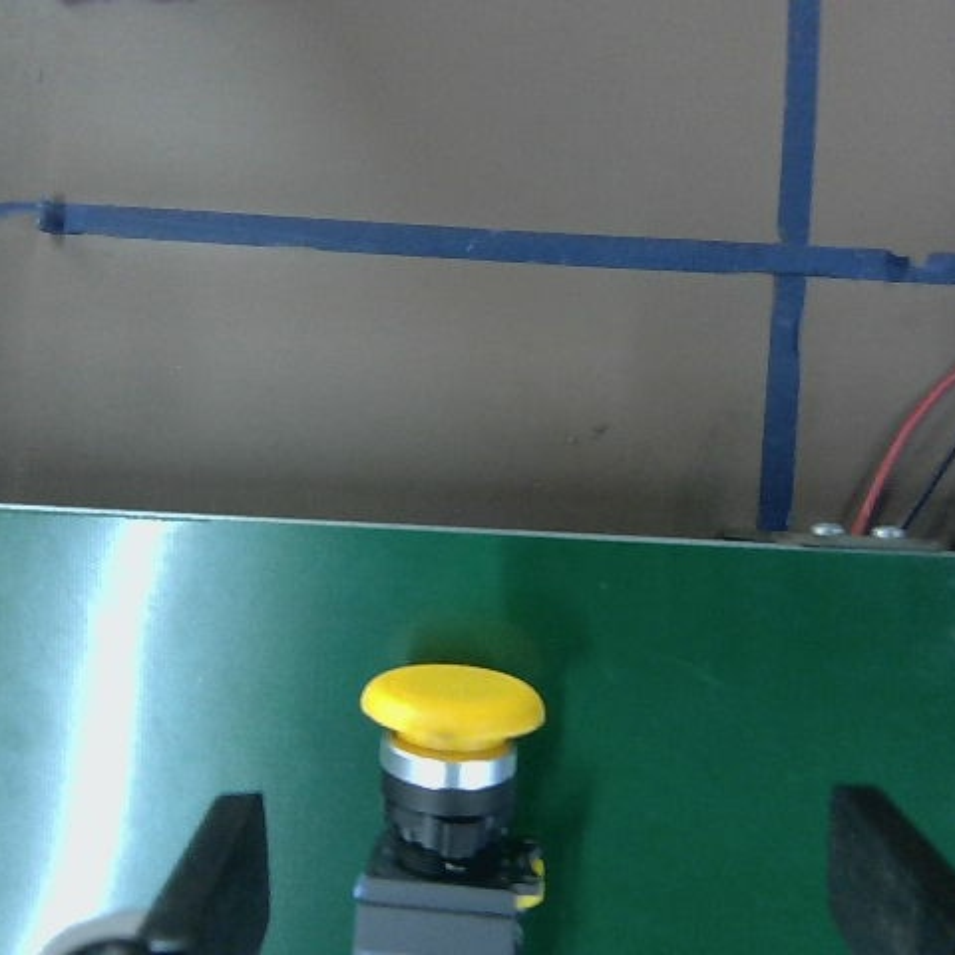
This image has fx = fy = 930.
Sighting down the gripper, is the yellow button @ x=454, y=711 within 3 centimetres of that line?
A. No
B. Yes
B.
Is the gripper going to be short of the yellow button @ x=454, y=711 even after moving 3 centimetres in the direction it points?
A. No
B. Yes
B.
